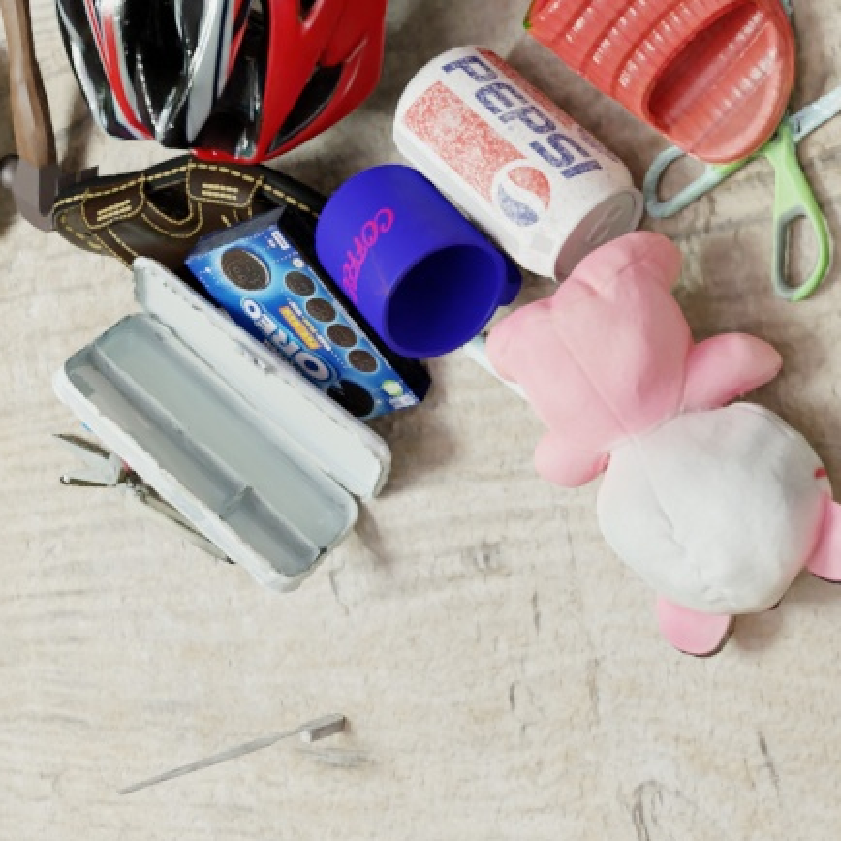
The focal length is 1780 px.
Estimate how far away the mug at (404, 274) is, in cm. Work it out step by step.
Edges: (334, 192), (481, 333)
True size parallel to the image plane ~ 11.6 cm
Apparent size = sqrt((481 - 334)**2 + (333 - 192)**2) = 204 px
Depth = focal length * true size / apparent size = 1780 * 11.6 / 204 = 101.2 cm
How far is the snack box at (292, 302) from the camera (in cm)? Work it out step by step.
Edges: (231, 226), (380, 416)
True size parallel to the image plane ~ 14.7 cm
Apparent size = sqrt((380 - 231)**2 + (416 - 226)**2) = 241 px
Depth = focal length * true size / apparent size = 1780 * 14.7 / 241 = 108.6 cm
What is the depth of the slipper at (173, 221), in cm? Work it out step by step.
Edges: (55, 203), (313, 237)
True size parallel to the image plane ~ 16.9 cm
Apparent size = sqrt((313 - 55)**2 + (237 - 203)**2) = 260 px
Depth = focal length * true size / apparent size = 1780 * 16.9 / 260 = 115.7 cm
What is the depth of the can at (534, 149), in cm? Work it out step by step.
Edges: (416, 72), (605, 243)
True size parallel to the image plane ~ 14.2 cm
Apparent size = sqrt((605 - 416)**2 + (243 - 72)**2) = 255 px
Depth = focal length * true size / apparent size = 1780 * 14.2 / 255 = 99.1 cm
